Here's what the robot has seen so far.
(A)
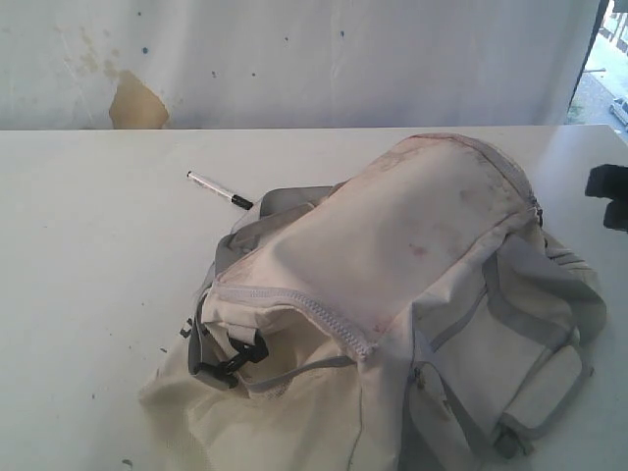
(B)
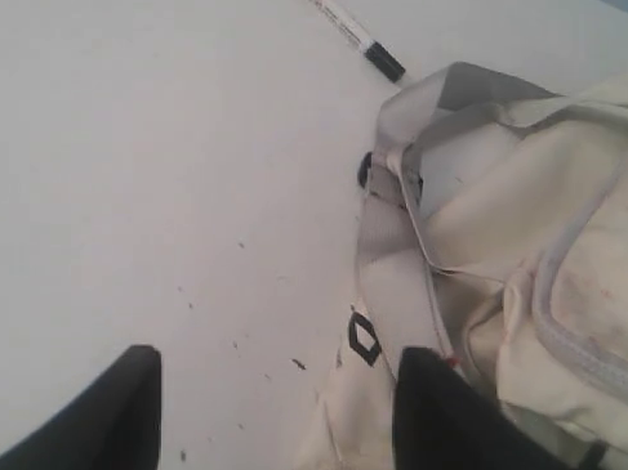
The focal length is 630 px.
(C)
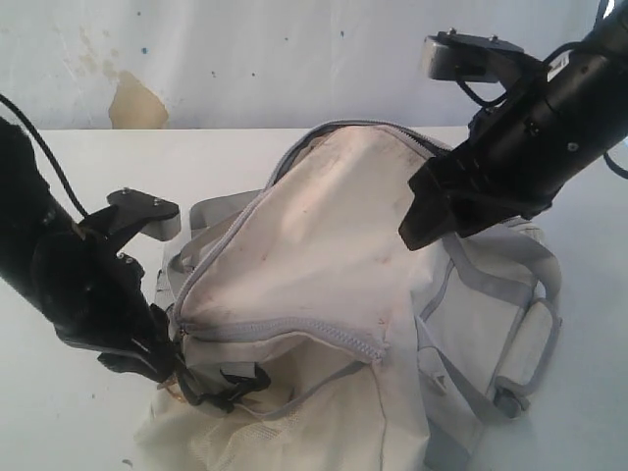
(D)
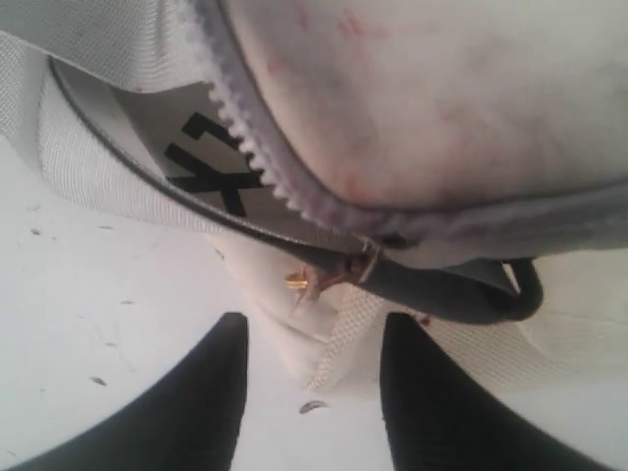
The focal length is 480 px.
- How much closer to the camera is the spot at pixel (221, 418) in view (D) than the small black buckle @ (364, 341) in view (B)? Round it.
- 0.24 metres
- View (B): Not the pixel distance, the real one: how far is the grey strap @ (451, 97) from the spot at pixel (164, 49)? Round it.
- approx. 0.22 metres
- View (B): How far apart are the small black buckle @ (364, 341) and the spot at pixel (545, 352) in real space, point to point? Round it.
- approx. 0.10 metres
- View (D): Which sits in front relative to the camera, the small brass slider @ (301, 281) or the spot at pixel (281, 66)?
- the spot at pixel (281, 66)
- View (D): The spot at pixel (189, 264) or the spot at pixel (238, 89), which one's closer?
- the spot at pixel (238, 89)
